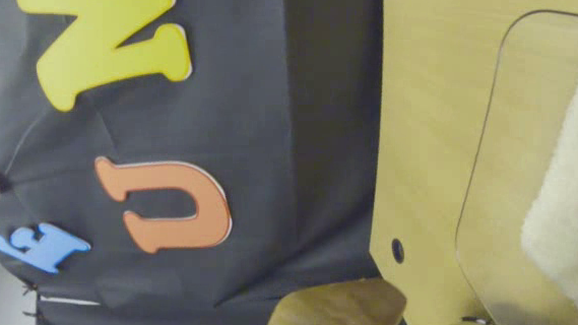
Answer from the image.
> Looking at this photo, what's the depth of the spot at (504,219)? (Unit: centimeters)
32.6 cm
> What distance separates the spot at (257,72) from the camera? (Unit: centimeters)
57.1 cm
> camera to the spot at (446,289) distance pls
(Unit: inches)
18.4 in
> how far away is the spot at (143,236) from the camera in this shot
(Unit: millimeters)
762 mm
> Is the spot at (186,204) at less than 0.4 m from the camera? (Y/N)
N
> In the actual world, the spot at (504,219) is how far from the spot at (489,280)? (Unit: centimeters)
10.0 cm
